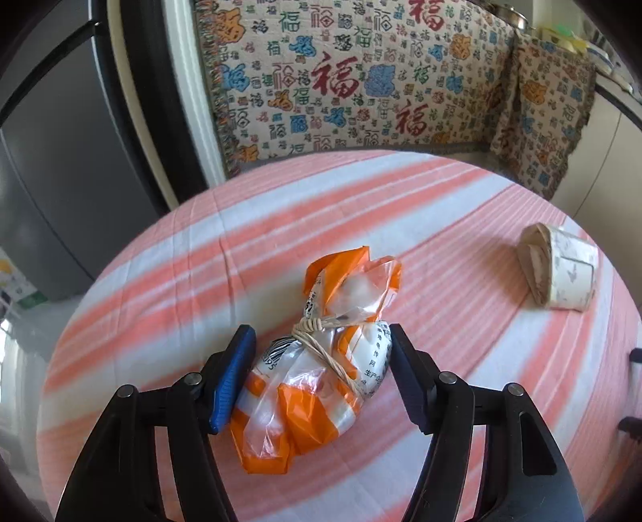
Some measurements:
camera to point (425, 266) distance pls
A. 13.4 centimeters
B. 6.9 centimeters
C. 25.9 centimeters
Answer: A
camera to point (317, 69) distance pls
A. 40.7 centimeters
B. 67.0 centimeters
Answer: A
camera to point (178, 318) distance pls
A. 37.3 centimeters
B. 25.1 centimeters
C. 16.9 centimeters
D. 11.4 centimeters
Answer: D
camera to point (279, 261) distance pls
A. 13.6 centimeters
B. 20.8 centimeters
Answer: A
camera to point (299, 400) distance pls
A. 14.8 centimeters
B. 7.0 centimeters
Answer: B
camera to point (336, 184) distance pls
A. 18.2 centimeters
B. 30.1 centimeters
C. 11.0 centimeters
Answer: A
